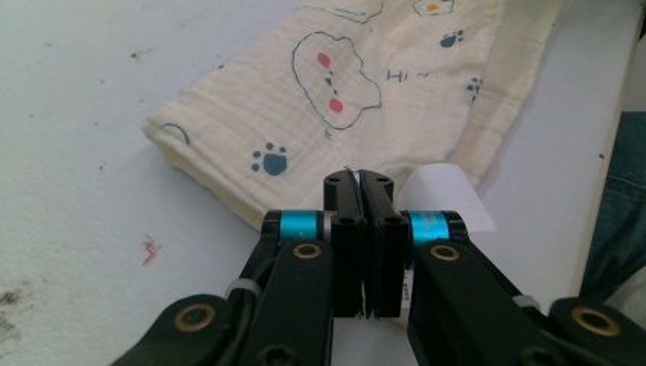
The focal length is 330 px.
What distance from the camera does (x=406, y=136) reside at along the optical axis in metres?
0.174

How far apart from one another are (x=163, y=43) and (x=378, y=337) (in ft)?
0.706

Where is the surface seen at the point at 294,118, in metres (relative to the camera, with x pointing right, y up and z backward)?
(-0.014, 0.032, -0.163)

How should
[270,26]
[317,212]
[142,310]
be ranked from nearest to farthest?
1. [317,212]
2. [142,310]
3. [270,26]

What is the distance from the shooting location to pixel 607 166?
0.174 metres

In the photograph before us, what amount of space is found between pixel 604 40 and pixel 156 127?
0.990 feet

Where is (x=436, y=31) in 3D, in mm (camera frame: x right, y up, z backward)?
(76, 103, -222)

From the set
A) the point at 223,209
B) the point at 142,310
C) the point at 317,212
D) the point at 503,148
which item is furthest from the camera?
the point at 503,148

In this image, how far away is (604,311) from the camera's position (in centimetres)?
5.6

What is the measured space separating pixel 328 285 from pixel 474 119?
0.523ft

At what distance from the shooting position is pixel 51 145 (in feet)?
0.539

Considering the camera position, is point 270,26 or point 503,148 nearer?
point 503,148

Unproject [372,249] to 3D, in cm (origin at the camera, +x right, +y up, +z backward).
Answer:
(1.2, -1.7, -8.3)

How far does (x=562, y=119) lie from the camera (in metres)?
0.191

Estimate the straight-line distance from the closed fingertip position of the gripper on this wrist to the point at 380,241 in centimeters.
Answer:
3.4

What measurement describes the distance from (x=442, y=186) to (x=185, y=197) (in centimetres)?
11.2

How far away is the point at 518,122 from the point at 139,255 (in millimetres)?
204

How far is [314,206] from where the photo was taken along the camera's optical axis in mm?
138

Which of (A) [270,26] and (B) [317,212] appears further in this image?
(A) [270,26]

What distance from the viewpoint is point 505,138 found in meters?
0.180

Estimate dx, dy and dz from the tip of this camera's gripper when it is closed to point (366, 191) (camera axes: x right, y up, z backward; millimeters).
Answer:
(3, 5, 17)

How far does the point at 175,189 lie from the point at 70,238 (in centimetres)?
4.5

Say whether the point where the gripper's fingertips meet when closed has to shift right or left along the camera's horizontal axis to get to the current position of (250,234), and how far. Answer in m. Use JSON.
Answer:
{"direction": "left", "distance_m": 0.039}

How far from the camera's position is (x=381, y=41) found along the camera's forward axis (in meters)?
0.214

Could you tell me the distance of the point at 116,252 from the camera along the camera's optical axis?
0.134 meters

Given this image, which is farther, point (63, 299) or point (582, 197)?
point (582, 197)

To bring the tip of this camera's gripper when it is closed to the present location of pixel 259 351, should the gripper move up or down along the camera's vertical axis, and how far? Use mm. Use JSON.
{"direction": "down", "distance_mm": 17}
